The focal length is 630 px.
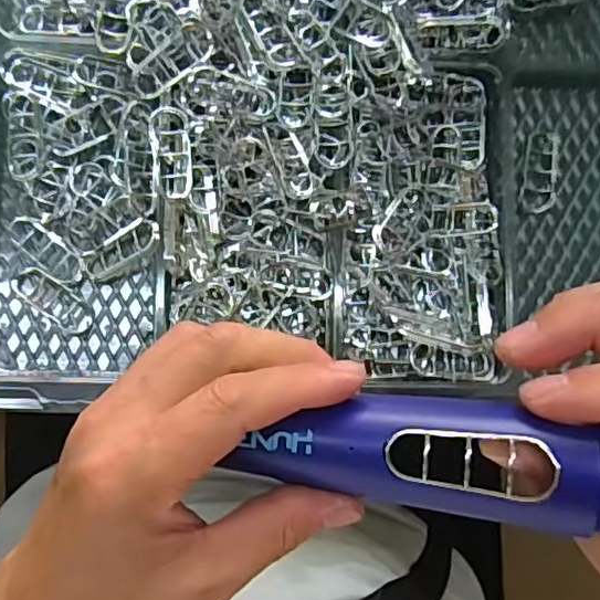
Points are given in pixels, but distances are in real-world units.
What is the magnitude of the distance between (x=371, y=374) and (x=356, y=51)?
193 millimetres

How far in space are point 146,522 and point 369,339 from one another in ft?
0.722

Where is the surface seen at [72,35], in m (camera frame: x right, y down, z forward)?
(-0.142, -0.162, 0.376)

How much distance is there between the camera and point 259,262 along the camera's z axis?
0.367 metres

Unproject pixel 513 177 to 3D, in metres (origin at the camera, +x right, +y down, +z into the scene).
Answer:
(0.131, -0.077, 0.416)

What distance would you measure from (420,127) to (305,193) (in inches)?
3.56

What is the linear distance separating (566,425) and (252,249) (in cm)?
21.3

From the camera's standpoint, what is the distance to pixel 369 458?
0.683 ft

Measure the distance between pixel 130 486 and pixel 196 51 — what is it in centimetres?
26.7

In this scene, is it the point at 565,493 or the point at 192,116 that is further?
the point at 192,116

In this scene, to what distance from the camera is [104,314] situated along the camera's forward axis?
1.211 ft

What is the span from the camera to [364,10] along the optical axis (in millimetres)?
388

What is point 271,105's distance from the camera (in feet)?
1.218

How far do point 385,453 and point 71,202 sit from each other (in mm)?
255

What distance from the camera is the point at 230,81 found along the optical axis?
36.7cm

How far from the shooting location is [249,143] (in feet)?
1.211

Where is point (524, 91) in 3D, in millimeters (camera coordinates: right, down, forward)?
(144, -137, 434)

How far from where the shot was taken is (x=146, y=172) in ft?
1.213

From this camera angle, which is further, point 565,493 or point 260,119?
point 260,119

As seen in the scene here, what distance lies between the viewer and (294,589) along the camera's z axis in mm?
351
